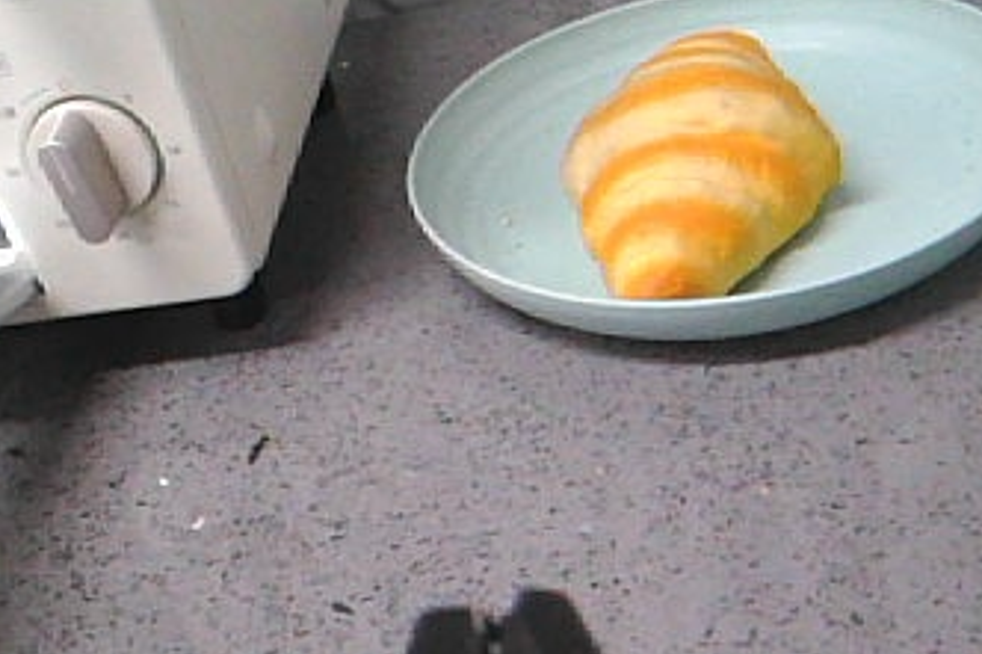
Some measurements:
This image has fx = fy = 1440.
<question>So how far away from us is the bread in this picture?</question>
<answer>410mm.</answer>
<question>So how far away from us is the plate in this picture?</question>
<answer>472mm.</answer>
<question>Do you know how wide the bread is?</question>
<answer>80mm.</answer>
